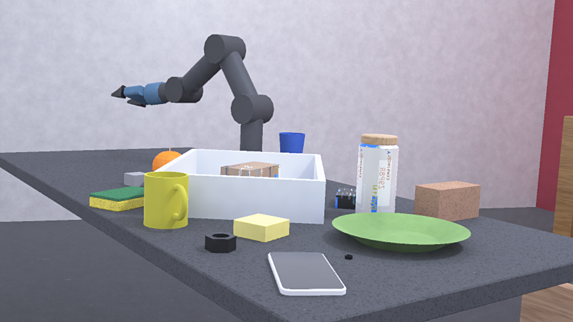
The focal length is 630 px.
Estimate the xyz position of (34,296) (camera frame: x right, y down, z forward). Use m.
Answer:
(-1.076, 0.581, 2.694)

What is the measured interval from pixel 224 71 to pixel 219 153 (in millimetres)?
243

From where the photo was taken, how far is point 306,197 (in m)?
1.08

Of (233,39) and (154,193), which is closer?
(154,193)

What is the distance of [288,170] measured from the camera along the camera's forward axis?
1467 mm

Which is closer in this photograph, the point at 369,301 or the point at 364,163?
the point at 369,301

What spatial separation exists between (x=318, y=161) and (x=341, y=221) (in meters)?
0.34

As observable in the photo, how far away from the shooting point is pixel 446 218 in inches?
44.72

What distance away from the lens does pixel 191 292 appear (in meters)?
2.83

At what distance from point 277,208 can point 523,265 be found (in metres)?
0.41

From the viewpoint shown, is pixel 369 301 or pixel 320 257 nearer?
pixel 369 301

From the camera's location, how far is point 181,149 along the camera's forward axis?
210.5cm

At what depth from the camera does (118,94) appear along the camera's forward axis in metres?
1.83

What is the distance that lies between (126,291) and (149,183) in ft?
6.42

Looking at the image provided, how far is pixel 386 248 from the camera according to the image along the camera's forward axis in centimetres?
92.5

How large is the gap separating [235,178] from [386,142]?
270 millimetres

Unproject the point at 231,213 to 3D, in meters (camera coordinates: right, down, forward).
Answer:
(-0.094, 0.091, 1.088)

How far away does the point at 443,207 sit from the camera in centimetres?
112.7

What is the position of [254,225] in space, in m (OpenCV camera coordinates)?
(-0.049, 0.097, 0.953)

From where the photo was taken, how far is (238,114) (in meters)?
1.55

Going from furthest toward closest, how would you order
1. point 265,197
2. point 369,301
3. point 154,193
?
point 265,197
point 154,193
point 369,301

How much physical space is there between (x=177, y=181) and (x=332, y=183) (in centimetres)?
60.8

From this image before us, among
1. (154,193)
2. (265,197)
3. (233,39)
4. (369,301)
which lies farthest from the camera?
(233,39)
